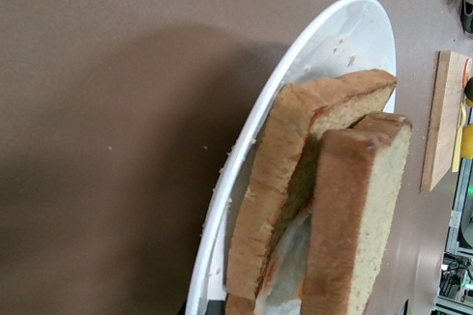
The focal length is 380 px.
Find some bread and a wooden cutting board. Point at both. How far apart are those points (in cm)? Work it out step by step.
Bread: pixel (361, 165), depth: about 13.6 cm
Wooden cutting board: pixel (454, 64), depth: about 64.0 cm
Offset across the image: about 39.8 cm
Depth offset = 64.0 - 13.6 = 50.4 cm
Straight-line distance = sqrt(offset across the image^2 + depth offset^2) = sqrt(39.8^2 + 50.4^2) = 64.2 cm
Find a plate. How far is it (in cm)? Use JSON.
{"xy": [350, 38], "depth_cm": 18.9}
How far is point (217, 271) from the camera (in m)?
0.148
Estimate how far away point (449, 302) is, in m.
1.262
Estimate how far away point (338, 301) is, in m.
0.151
